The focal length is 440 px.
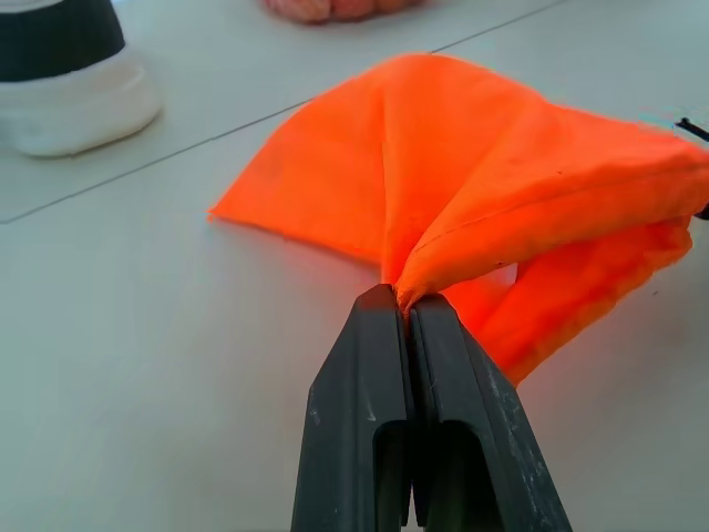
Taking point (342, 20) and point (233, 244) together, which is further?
point (342, 20)

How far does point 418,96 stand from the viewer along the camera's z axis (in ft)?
0.53

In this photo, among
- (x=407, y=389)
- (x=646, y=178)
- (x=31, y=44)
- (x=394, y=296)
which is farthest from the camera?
(x=31, y=44)

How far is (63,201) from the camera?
0.23m

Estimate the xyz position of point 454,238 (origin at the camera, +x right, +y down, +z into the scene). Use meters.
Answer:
(0.021, -0.006, 0.092)

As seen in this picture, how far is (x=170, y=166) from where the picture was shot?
0.24 m

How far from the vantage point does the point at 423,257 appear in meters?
0.09

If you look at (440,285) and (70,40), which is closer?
(440,285)

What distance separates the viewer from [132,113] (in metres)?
0.27

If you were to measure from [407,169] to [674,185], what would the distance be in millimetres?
73

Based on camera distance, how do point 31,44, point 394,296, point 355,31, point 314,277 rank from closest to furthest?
point 394,296 → point 314,277 → point 31,44 → point 355,31

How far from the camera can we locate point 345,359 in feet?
0.23

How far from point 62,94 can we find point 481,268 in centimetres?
25.8

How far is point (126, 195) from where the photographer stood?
0.23 m

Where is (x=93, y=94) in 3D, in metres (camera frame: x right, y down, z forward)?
(-0.149, -0.099, 0.249)

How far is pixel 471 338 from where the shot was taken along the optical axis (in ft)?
0.24

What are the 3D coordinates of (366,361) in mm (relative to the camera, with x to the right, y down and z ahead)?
(2, 15, 68)

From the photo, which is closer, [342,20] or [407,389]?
[407,389]

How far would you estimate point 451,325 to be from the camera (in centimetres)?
7.5

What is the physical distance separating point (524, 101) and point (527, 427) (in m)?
0.13

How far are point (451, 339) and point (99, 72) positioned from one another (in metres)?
0.27

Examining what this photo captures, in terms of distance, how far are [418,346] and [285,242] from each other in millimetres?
128
